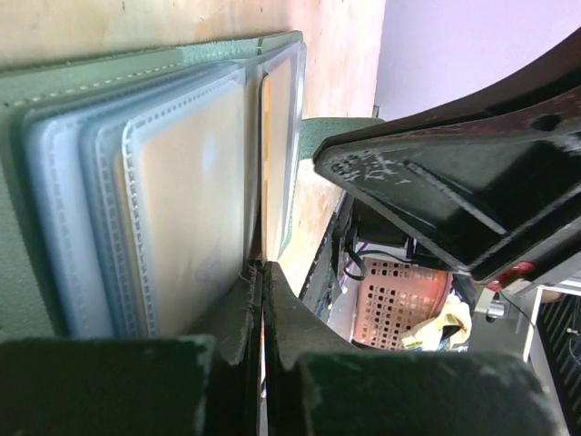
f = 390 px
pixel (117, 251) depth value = 0.06m
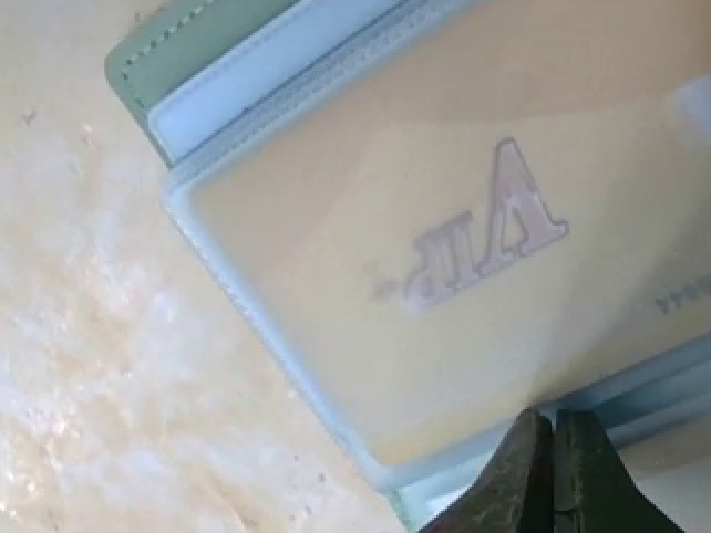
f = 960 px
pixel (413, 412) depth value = 0.15m
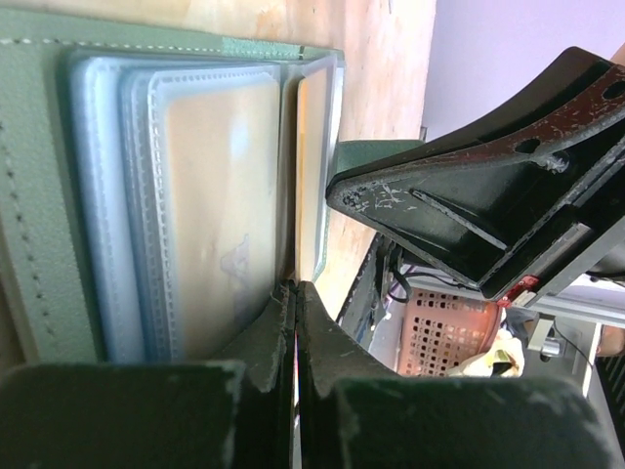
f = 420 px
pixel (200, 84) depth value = 0.08m
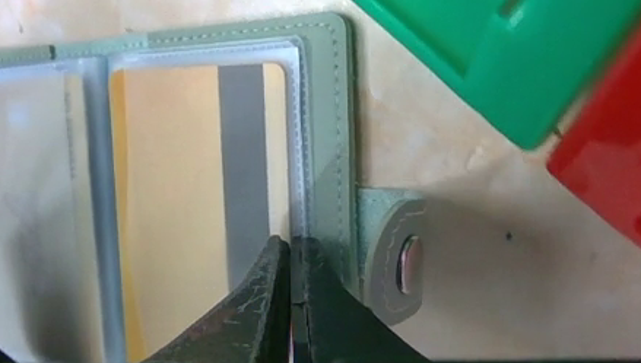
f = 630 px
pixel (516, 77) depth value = 0.09m
